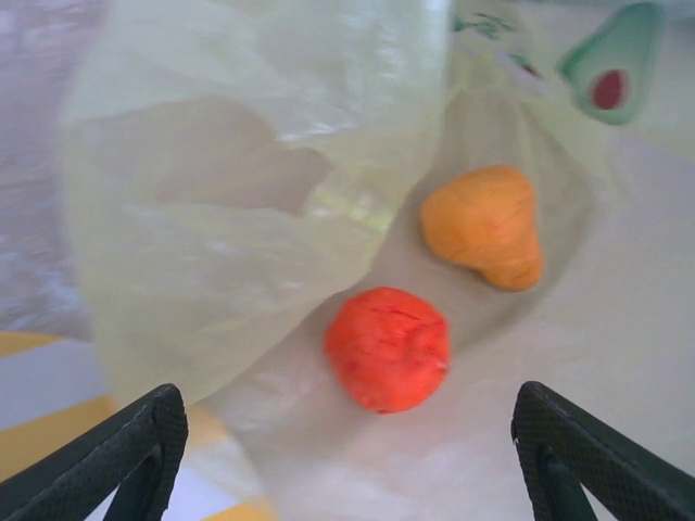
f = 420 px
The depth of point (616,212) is 34.3 centimetres.
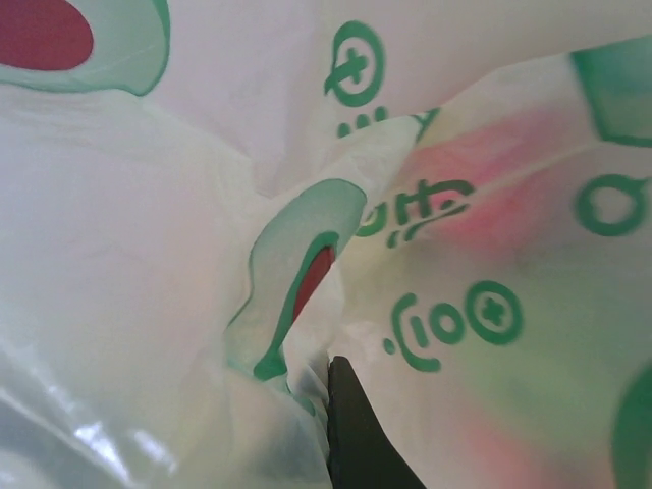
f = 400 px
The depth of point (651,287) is 15.4 centimetres.
